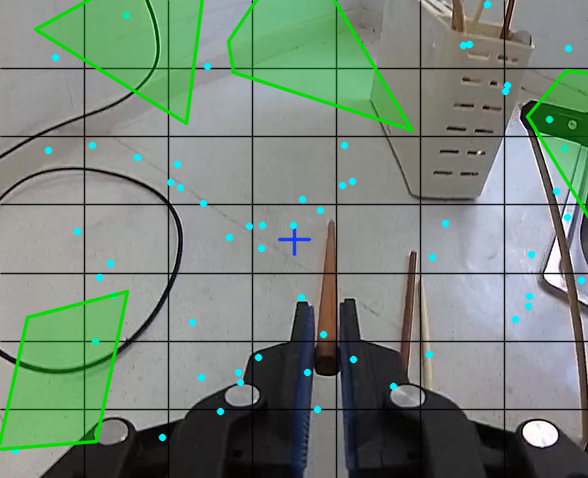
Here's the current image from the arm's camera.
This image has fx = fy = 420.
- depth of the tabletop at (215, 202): 38.1 cm
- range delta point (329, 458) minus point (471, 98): -8.1 cm
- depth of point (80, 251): 33.2 cm
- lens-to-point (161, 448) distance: 7.5 cm
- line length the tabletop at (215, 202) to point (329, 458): 24.3 cm
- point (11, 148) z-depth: 37.1 cm
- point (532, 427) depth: 6.5 cm
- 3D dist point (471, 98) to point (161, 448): 33.2 cm
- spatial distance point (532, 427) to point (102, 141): 48.7 cm
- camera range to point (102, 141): 44.4 cm
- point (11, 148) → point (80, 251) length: 16.4 cm
